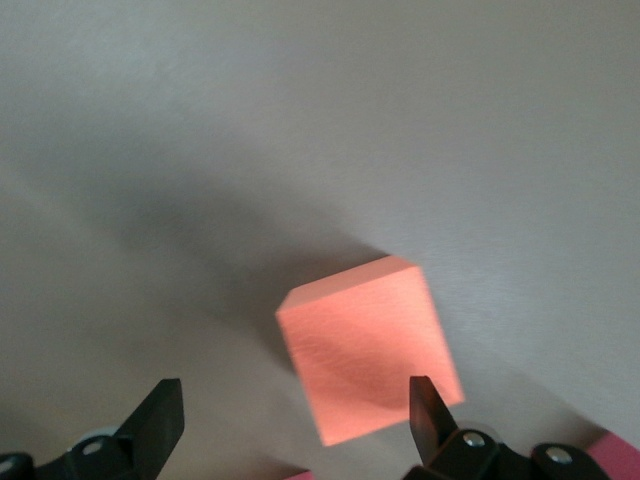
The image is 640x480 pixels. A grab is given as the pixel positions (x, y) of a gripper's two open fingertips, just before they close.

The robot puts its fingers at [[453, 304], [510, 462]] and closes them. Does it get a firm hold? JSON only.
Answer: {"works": false, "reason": "slips"}

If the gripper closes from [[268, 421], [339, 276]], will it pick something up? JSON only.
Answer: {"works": false, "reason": "finger_hits_object"}

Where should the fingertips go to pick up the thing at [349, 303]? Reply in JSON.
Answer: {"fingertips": [[281, 363], [444, 307]]}

